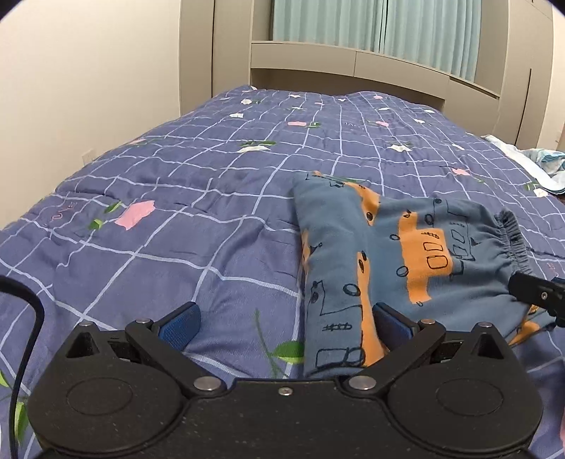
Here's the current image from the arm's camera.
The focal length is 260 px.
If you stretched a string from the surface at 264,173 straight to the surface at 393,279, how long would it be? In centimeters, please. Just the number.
20.2
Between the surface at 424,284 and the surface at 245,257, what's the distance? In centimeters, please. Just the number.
12.9
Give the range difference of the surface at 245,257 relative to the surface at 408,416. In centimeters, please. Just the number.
14.9
